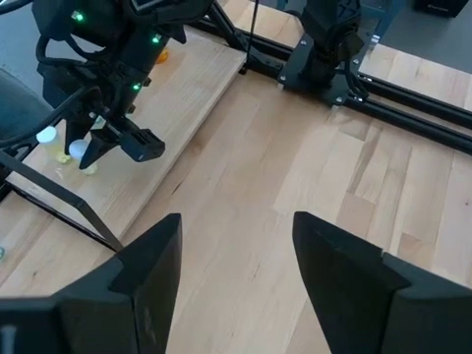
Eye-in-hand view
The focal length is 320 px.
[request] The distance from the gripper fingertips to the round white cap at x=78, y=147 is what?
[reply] 35.7 cm
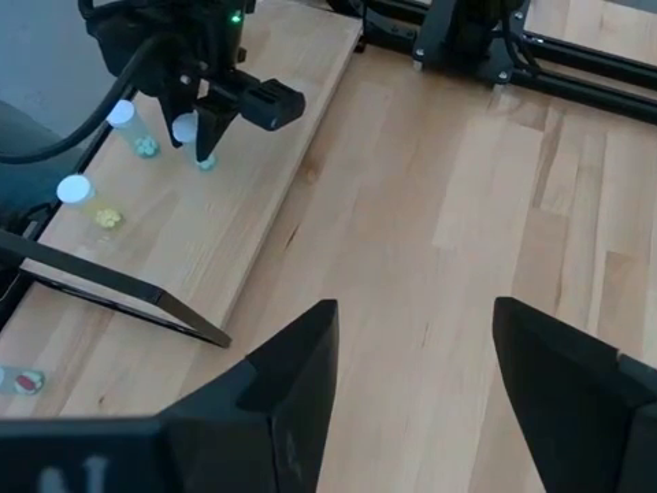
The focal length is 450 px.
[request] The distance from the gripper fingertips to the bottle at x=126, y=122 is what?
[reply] 39.9 cm
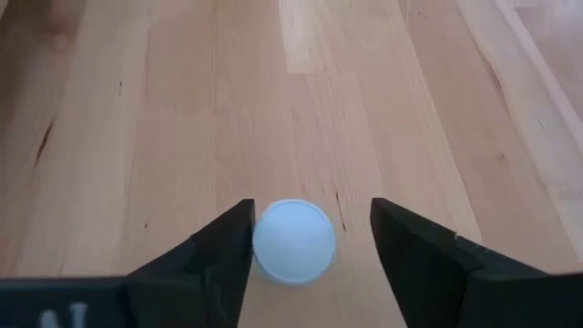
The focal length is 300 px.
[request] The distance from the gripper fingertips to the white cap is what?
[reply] 1.9 cm
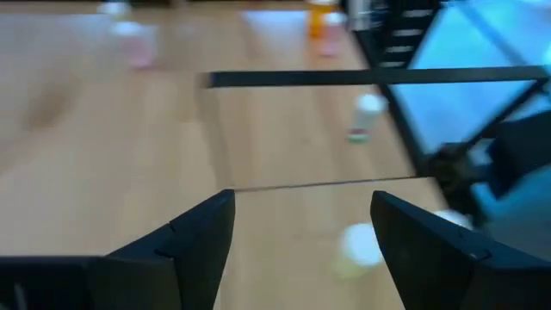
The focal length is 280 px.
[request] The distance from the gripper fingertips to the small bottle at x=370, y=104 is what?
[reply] 23.0 cm
